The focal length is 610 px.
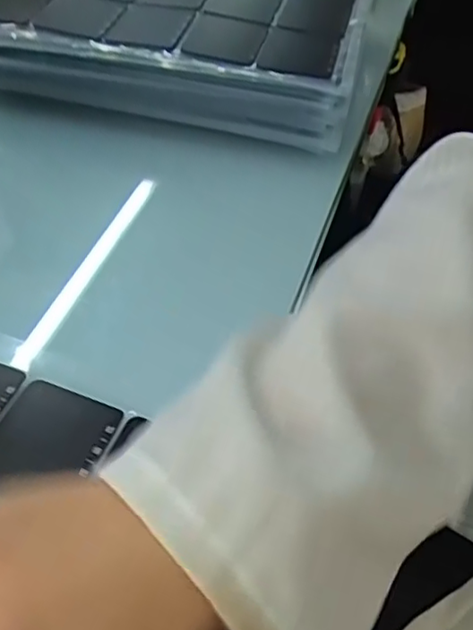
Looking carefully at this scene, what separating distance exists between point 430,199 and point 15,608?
9.33 inches

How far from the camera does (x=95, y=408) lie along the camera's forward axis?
0.29 metres

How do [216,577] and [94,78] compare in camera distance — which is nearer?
[216,577]

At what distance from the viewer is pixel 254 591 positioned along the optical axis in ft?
0.60

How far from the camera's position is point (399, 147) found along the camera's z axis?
0.83 metres

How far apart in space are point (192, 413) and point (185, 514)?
3.8 centimetres

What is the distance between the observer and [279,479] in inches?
7.58

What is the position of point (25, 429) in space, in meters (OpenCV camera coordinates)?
(-0.096, 0.052, 0.281)

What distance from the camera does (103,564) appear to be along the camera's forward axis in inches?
6.97

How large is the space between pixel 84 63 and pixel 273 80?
0.13 meters

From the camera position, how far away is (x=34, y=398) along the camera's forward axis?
0.952ft

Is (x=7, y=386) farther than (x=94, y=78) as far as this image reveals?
No

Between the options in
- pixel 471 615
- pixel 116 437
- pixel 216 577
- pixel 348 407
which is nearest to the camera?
pixel 216 577

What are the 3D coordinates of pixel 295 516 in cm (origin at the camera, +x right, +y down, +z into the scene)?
(1.8, 6.3, 19.0)

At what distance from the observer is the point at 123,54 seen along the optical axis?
1.347 ft

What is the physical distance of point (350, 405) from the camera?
0.22 meters

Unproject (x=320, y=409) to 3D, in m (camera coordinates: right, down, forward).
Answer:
(0.030, 0.033, 0.214)

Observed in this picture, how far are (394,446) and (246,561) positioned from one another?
0.07 metres

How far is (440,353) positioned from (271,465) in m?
0.09

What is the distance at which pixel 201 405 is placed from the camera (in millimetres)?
217

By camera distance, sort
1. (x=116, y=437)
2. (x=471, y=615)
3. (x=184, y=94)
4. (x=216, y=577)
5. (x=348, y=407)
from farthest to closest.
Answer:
1. (x=184, y=94)
2. (x=471, y=615)
3. (x=116, y=437)
4. (x=348, y=407)
5. (x=216, y=577)

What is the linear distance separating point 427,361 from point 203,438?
0.312 feet

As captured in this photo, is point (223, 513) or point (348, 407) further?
point (348, 407)
